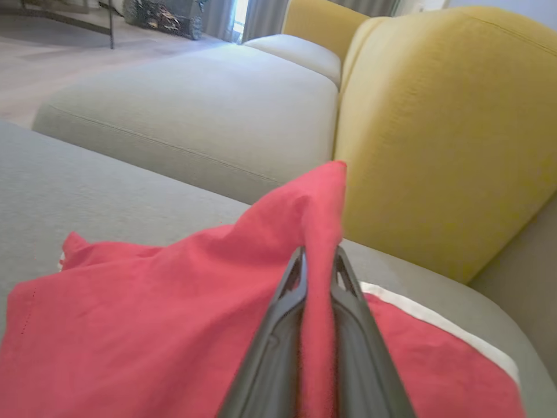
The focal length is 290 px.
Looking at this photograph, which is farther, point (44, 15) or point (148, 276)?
point (44, 15)

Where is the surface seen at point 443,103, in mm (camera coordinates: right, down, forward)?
(215, -139, 359)

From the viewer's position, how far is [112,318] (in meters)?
0.151

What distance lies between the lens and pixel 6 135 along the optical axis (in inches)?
14.89

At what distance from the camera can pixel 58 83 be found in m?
1.424

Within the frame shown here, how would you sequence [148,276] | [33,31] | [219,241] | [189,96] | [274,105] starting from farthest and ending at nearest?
[33,31] > [274,105] > [189,96] > [148,276] > [219,241]

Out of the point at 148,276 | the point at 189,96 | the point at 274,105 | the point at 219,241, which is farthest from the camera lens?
the point at 274,105

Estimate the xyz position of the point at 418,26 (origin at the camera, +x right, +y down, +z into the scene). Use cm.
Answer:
(21.2, -27.8, 42.7)

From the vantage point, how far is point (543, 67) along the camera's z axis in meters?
0.318

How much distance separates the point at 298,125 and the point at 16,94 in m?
1.237

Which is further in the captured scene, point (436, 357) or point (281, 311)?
point (436, 357)

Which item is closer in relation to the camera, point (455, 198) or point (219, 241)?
point (219, 241)

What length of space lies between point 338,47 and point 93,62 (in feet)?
5.721

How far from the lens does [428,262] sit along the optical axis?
0.488 metres

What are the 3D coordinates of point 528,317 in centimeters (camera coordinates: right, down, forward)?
(38.4, 16.6, 37.7)

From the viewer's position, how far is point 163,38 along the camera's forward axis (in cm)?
267.0

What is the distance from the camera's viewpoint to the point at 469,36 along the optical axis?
13.14 inches

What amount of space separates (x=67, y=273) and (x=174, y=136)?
15.73 inches

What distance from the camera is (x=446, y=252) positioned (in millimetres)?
469

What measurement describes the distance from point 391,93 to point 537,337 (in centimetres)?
41.8

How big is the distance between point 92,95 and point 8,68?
129.6 centimetres

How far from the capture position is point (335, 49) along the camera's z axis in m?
2.430

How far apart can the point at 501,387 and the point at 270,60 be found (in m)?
1.300
